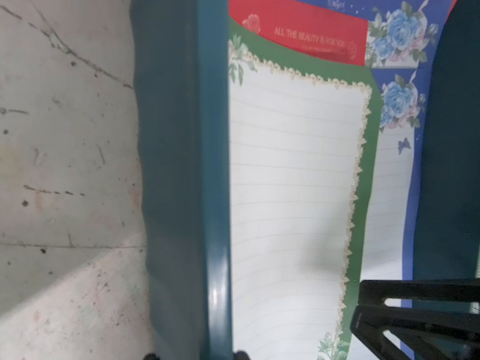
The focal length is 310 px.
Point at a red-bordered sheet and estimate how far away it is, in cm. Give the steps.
Pixel: (327, 34)
Endpoints: (288, 48), (302, 2)
Size in the image = sqrt((302 - 288)**2 + (48 - 2)**2) = 48 px
True size ~ 2.5 cm
Distance from the camera = focal length * true size / size in the image = 310 * 2.5 / 48 = 16.1 cm
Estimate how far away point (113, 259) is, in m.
0.131
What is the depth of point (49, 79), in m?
0.108
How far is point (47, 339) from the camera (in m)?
0.119
